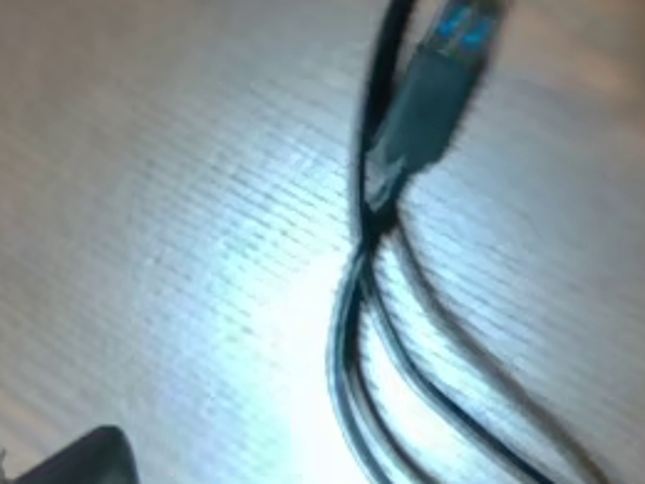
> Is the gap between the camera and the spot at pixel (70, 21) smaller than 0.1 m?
No
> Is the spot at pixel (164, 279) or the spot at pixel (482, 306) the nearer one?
spot at pixel (482, 306)
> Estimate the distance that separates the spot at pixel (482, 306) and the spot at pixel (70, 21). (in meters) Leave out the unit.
0.130
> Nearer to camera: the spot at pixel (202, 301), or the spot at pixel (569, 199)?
spot at pixel (569, 199)
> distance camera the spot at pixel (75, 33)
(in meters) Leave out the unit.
0.219
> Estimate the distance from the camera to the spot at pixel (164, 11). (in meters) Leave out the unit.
0.206
